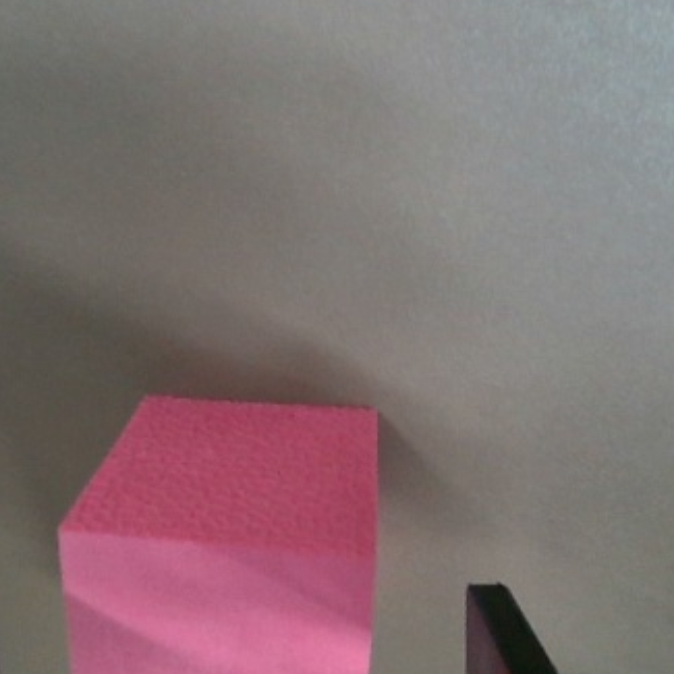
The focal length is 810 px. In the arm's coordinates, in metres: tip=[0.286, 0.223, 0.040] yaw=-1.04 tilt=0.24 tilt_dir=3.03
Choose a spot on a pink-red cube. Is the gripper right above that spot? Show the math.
Pink-red cube: pixel (225, 592)
Where the gripper would land: (232, 600)
Offset right in the image ≈ 0.001 m
Offset up in the image ≈ 0.012 m
Image right, in the arm's axes = (cos(yaw), sin(yaw)) = (cos(-1.04), sin(-1.04)) = (0.506, -0.862)
Image up, in the arm's axes = (-sin(yaw), cos(yaw)) = (0.862, 0.506)
Move = offset right × image right + offset up × image up = 0.001 × (0.506, -0.862) + 0.012 × (0.862, 0.506) = (0.011, 0.005) m
New position = tip + move = (0.286, 0.223) + (0.011, 0.005) = (0.297, 0.228) m
Distance to move = √(0.011² + 0.005²) = 0.012 m
Lined up (within 0.02 m)? 0.012 < 0.02, so yes
